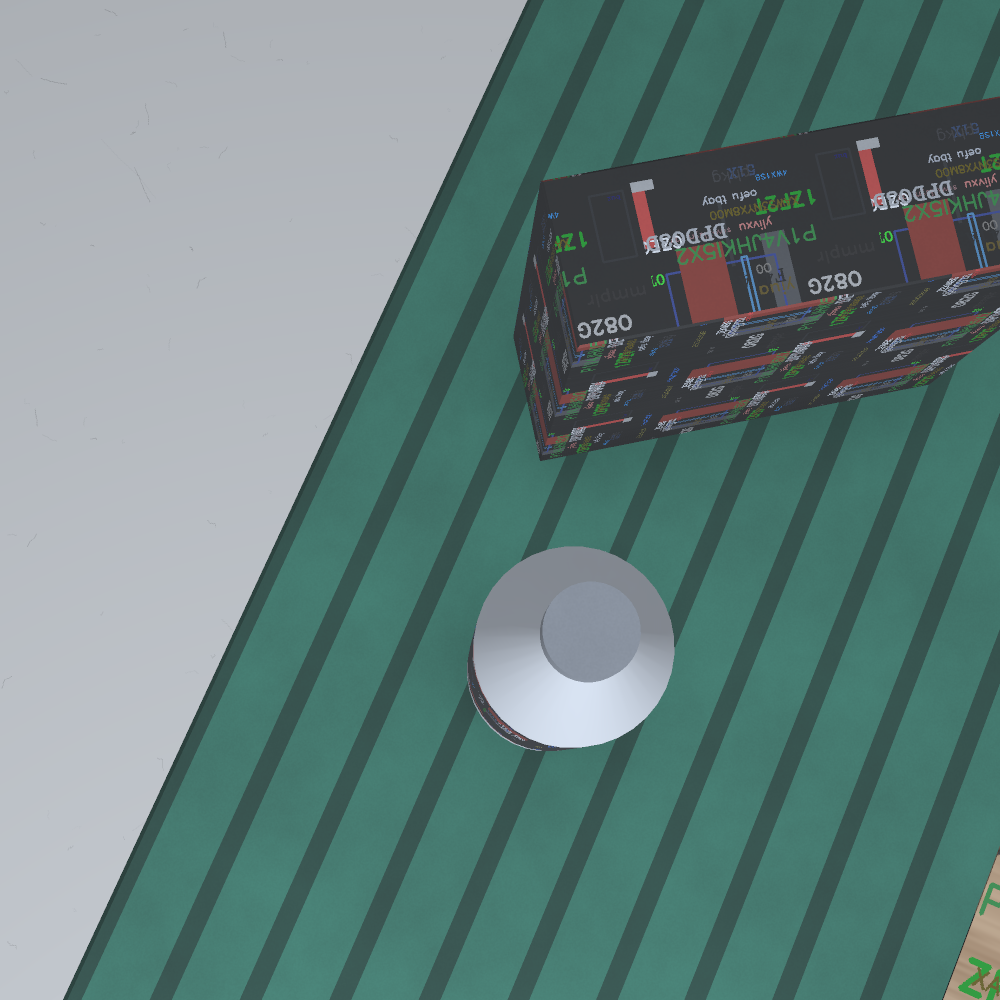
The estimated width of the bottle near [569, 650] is 6.9 cm.
